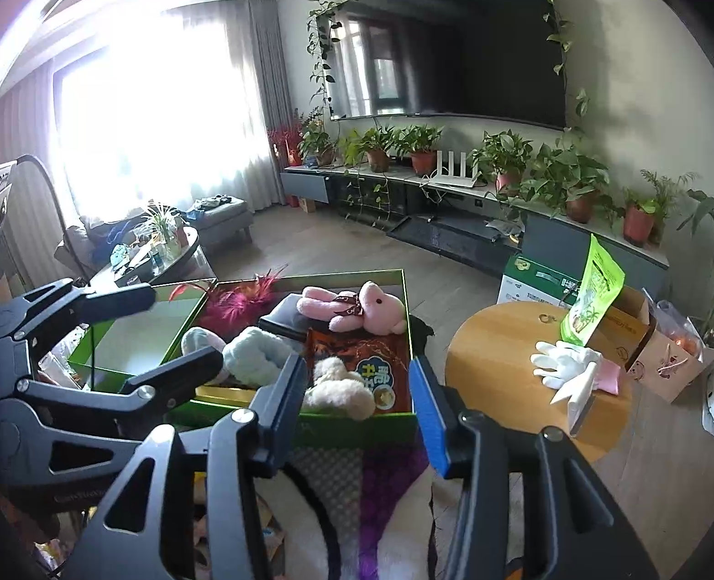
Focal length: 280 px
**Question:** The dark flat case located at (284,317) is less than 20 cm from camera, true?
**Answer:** No.

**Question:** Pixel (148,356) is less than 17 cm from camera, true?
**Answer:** No.

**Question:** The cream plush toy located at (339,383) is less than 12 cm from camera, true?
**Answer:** No.

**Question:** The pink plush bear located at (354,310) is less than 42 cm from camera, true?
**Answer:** Yes.

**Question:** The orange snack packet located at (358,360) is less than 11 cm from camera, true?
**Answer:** No.

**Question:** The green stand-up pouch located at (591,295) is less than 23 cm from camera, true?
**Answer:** No.

